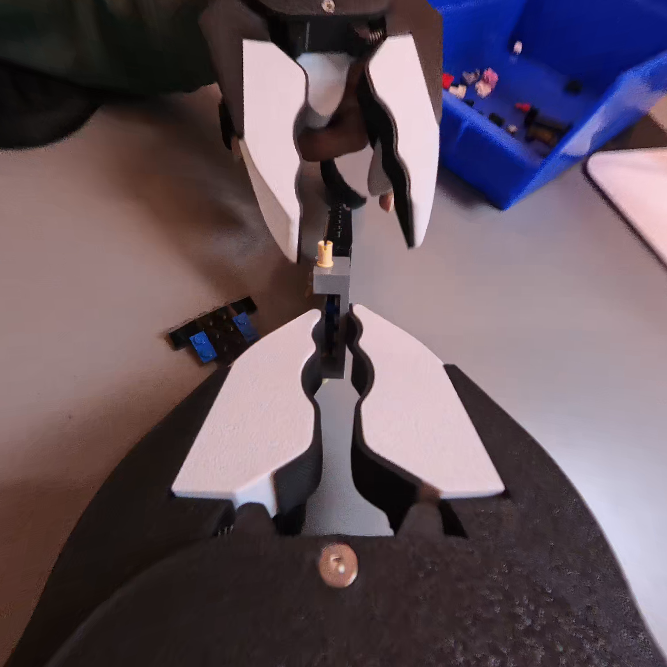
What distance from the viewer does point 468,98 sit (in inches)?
13.53

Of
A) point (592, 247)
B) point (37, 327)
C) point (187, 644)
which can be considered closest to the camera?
point (187, 644)

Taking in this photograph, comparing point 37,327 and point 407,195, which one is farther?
point 37,327

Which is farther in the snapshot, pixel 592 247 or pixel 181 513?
pixel 592 247

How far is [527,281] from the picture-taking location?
23.6 centimetres

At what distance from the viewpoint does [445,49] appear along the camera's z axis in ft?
1.159

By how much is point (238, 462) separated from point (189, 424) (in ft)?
0.056

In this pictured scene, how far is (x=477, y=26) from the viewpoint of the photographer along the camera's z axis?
1.189 feet

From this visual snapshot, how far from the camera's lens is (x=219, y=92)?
11.82 inches

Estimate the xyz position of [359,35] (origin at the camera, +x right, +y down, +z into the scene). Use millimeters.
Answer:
(12, -133, 147)

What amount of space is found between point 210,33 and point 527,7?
457 millimetres

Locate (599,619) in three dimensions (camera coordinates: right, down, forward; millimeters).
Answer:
(38, 41, 47)

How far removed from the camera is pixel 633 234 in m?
0.274

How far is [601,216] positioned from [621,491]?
0.227 meters

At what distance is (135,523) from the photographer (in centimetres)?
5.9

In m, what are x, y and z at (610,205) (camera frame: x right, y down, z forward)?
(0.246, -0.113, 0.289)

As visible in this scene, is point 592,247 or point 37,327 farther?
point 592,247

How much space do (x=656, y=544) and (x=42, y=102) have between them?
0.465 m

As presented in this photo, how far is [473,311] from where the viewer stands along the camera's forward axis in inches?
8.56

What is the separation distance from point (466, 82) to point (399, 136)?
294mm

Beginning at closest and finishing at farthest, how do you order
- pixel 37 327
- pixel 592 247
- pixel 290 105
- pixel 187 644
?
pixel 187 644
pixel 290 105
pixel 37 327
pixel 592 247

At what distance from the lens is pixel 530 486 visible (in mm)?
64

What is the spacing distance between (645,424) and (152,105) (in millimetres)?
425
